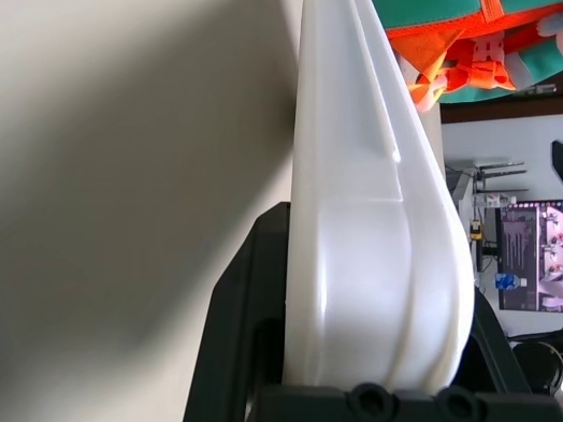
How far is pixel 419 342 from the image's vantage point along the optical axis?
70 mm

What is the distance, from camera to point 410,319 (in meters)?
0.069

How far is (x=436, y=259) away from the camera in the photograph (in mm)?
72

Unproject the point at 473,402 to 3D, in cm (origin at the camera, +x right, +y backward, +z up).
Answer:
(2.8, -6.1, -2.8)

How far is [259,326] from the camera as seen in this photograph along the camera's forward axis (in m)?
0.082

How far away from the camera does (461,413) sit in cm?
6.2

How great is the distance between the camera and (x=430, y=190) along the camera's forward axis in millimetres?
82

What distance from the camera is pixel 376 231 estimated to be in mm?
75

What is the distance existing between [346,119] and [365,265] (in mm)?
40

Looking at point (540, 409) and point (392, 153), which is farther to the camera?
point (392, 153)

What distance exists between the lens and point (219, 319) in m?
0.083

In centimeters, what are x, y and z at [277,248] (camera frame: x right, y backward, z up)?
(-0.1, -9.9, -0.9)

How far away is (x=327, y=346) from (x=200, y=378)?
22 millimetres

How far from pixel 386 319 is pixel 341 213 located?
20 mm

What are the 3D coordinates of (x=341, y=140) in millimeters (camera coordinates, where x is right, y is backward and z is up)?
(13, -92, 16)

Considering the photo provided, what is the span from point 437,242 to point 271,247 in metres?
0.039

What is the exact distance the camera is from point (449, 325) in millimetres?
70

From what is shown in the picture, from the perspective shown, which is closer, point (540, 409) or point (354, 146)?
point (540, 409)

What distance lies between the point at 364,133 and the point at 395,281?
37mm
